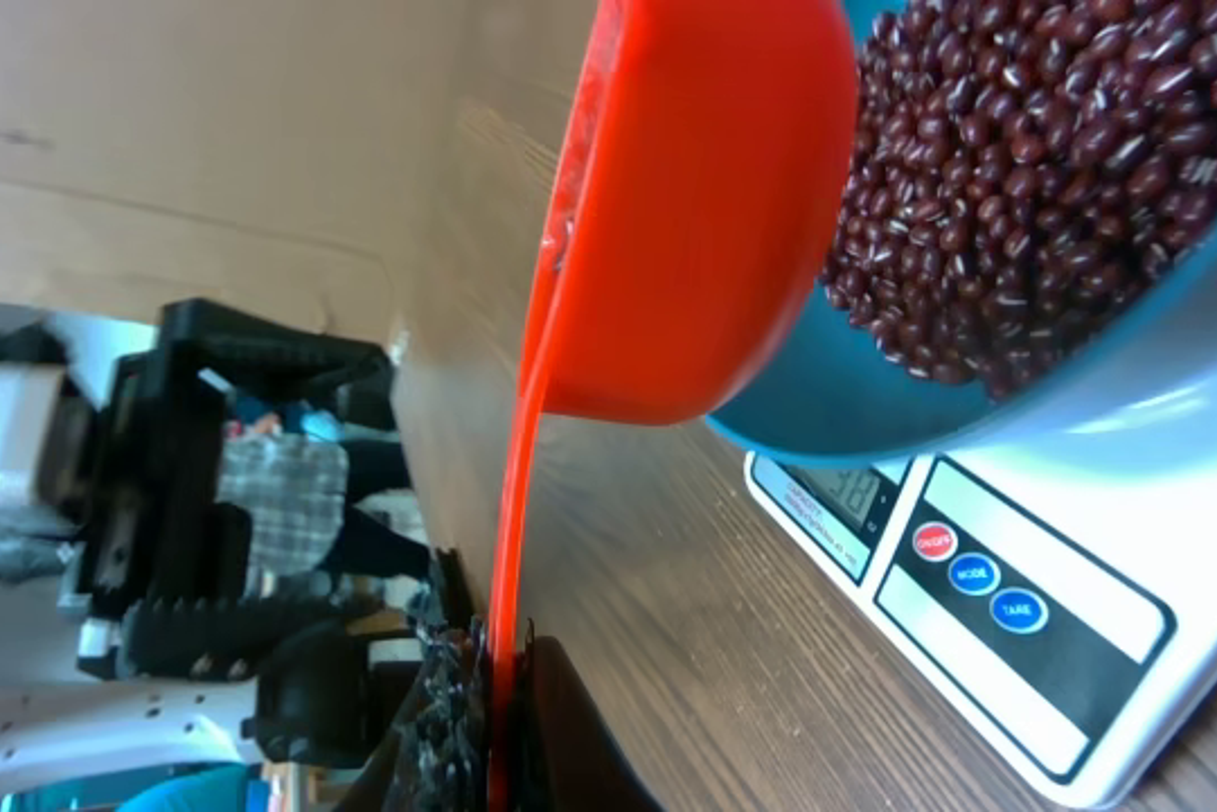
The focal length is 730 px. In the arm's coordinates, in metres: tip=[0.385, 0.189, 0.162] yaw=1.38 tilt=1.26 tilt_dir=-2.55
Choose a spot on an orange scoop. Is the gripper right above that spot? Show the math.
Orange scoop: at (713, 244)
Spot straight below the gripper: (1166, 662)
Error right in the image ≈ 0.028 m, after correcting for the viewing angle (in raw pixels, the point is left of the landing spot)
Error up in the image ≈ 0.052 m
Image right, in the arm's axes = (cos(yaw), sin(yaw)) = (cos(1.38), sin(1.38)) = (0.190, 0.982)
Image up, in the arm's axes = (-sin(yaw), cos(yaw)) = (-0.982, 0.190)
Move = error right * image right + error up * image up = 0.028 * (0.190, 0.982) + 0.052 * (-0.982, 0.190) = (-0.046, 0.037) m
Goal = tip + move = (0.385, 0.189) + (-0.046, 0.037) = (0.339, 0.226) m
Length of the move = sqrt((-0.046)^2 + 0.037^2) = 0.059 m
Lined up (within 0.02 m)? 0.059 >= 0.02, so no
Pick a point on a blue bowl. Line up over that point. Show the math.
Blue bowl: at (832, 409)
Spot straight below the gripper: (1166, 662)
Error right in the image ≈ -0.032 m
Error up in the image ≈ 0.058 m
Image right, in the arm's axes = (cos(yaw), sin(yaw)) = (cos(1.38), sin(1.38)) = (0.190, 0.982)
Image up, in the arm's axes = (-sin(yaw), cos(yaw)) = (-0.982, 0.190)
Move = error right * image right + error up * image up = -0.032 * (0.190, 0.982) + 0.058 * (-0.982, 0.190) = (-0.063, -0.020) m
Goal = tip + move = (0.385, 0.189) + (-0.063, -0.020) = (0.322, 0.169) m
Length of the move = sqrt((-0.063)^2 + (-0.020)^2) = 0.066 m
Lined up already (within 0.02 m)? 0.066 >= 0.02, so no
